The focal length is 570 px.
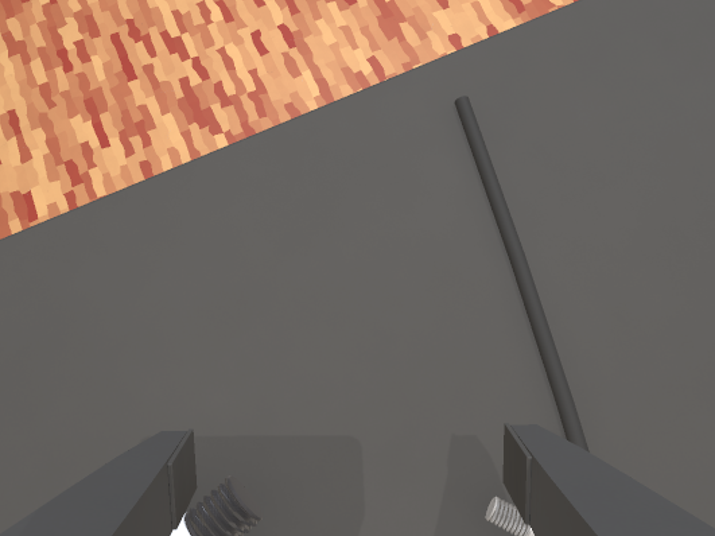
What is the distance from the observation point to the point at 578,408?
192 millimetres

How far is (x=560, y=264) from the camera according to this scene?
207mm

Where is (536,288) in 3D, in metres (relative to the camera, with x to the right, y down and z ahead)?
(0.063, 0.007, 0.205)

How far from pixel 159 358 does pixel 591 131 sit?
0.18 meters

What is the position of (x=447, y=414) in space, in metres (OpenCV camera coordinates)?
(0.030, 0.049, 0.192)

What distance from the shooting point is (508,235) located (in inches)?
8.07

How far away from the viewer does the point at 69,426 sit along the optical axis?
0.633 ft

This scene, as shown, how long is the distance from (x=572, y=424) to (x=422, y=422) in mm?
48

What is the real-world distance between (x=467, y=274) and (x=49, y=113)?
1338 mm

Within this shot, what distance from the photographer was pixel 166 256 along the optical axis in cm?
21.0

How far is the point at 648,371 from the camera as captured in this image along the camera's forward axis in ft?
0.64

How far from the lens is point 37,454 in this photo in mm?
190

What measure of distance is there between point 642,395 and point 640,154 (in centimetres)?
9.0

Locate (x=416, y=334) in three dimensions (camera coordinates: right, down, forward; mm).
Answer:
(21, 23, 200)

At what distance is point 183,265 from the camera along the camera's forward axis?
0.686 feet

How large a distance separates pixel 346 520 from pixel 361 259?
8.8 cm

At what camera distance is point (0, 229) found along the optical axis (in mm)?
1191
